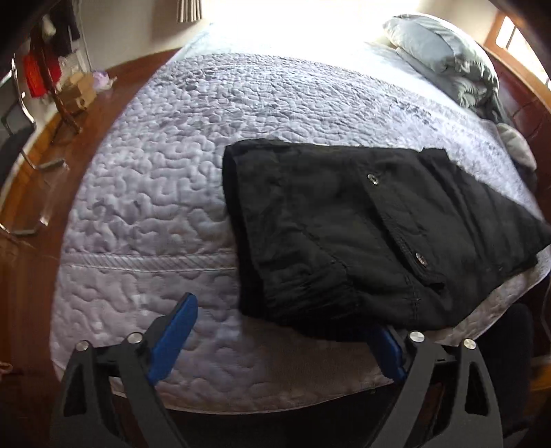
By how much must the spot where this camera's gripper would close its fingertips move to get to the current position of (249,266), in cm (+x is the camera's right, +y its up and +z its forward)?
(-2.2, 0.8, 4.7)

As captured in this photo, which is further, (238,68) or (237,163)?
(238,68)

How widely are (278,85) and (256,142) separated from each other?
27.3cm

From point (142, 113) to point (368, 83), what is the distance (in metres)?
0.59

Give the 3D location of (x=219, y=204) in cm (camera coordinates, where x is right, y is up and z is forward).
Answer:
(-5.5, 2.9, 20.3)

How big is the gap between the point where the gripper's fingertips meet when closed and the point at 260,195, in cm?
7.0

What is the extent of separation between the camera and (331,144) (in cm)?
27.0

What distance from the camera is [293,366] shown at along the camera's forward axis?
0.512 ft

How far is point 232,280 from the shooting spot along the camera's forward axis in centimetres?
18.2

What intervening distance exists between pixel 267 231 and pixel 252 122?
0.682 feet

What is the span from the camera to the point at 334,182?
17.2cm

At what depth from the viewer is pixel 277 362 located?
15.7cm

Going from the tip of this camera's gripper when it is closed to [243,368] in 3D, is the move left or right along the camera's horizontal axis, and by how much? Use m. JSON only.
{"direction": "left", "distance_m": 0.026}

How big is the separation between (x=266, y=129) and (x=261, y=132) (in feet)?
0.04

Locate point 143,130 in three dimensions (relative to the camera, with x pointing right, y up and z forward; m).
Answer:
(-0.204, 0.161, 0.253)

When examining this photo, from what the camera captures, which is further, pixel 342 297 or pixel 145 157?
pixel 145 157

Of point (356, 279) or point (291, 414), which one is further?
point (291, 414)

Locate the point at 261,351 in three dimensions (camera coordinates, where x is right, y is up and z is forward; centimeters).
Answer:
(-1.1, -9.9, 15.9)

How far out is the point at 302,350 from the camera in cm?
16.2

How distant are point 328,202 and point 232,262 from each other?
9.8 cm

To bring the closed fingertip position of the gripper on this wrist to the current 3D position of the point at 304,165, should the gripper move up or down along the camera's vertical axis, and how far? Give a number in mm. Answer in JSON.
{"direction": "up", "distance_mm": 94}

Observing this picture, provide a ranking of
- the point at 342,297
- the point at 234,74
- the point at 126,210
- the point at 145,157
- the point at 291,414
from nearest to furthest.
the point at 342,297 < the point at 291,414 < the point at 126,210 < the point at 145,157 < the point at 234,74

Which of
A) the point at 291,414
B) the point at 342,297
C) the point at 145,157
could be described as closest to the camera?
the point at 342,297

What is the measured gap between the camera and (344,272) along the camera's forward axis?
11.7 cm

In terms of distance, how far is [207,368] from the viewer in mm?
147

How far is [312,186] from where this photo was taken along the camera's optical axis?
6.59 inches

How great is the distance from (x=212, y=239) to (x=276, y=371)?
13.2 centimetres
